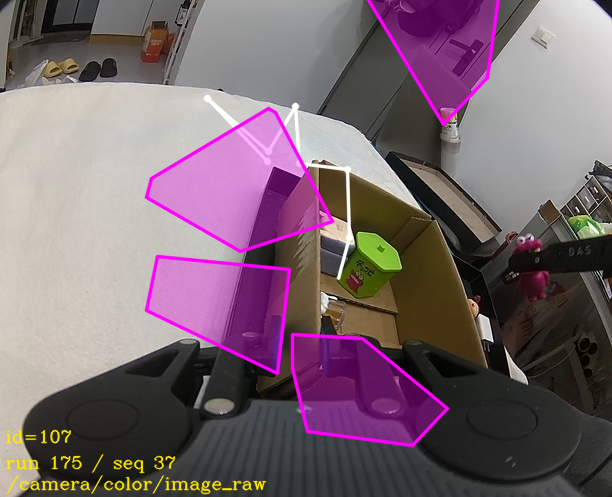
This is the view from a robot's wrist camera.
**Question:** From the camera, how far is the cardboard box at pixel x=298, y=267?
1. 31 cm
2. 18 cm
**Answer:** 2

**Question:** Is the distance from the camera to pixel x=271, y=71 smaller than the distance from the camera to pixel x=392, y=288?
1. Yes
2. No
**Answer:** 2

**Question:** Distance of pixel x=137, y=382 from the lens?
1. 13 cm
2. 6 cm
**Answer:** 2

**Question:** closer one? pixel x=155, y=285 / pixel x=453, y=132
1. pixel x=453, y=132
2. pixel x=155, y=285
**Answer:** 2

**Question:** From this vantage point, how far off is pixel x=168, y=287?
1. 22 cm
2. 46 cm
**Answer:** 1

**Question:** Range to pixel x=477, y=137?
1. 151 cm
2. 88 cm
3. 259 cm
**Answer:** 2

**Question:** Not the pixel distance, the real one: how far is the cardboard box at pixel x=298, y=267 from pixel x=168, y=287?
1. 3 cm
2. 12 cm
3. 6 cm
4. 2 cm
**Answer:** 2

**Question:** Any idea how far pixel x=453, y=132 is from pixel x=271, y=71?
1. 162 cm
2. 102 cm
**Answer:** 2

